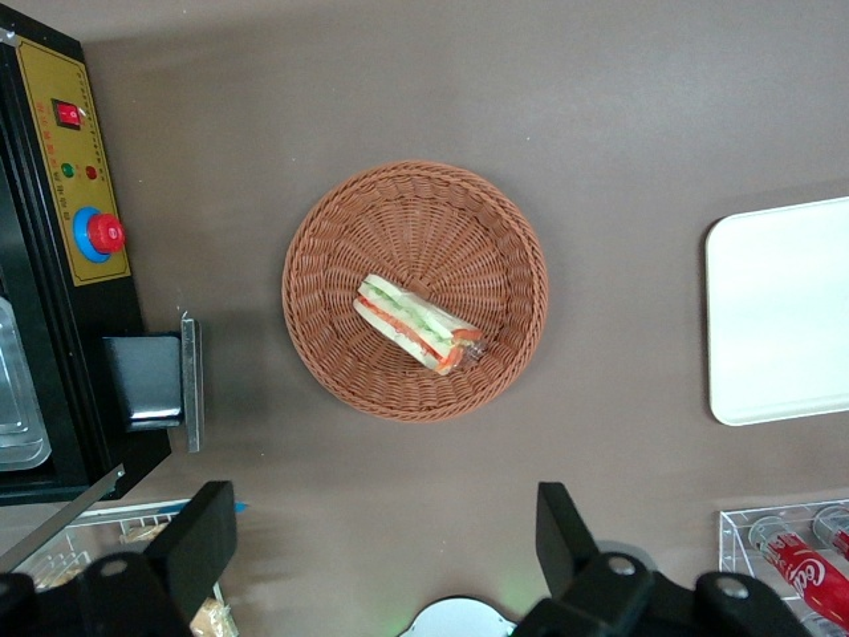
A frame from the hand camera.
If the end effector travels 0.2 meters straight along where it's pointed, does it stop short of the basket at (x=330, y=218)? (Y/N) Y.
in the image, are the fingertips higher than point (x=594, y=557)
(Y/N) Y.
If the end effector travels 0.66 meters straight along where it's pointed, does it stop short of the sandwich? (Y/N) N.
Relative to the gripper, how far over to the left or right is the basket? Left: 0.092 meters.
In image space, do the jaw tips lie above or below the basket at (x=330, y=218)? Below.
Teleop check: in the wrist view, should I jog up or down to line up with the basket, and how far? Up: 0.101 meters.
